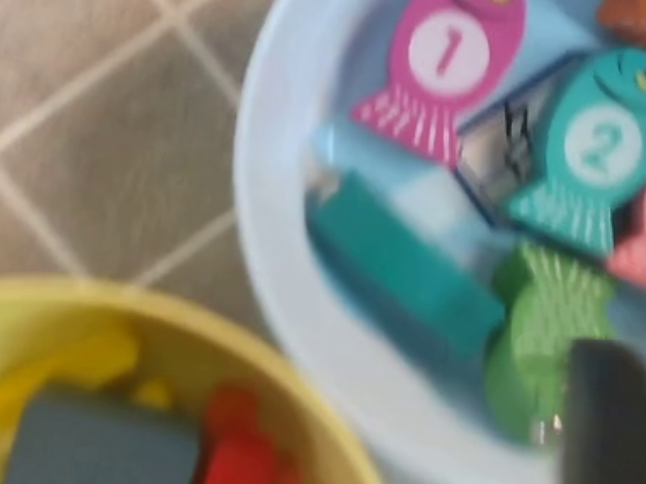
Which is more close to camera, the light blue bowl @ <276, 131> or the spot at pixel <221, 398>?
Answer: I'd say the light blue bowl @ <276, 131>.
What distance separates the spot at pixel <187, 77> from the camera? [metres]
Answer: About 0.219 metres from the camera.
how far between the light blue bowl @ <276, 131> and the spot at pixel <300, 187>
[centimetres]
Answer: 2.5 centimetres or so.
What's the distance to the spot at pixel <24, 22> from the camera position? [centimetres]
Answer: The camera is 21.7 centimetres from the spot at pixel <24, 22>.
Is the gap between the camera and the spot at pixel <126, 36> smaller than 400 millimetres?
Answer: Yes
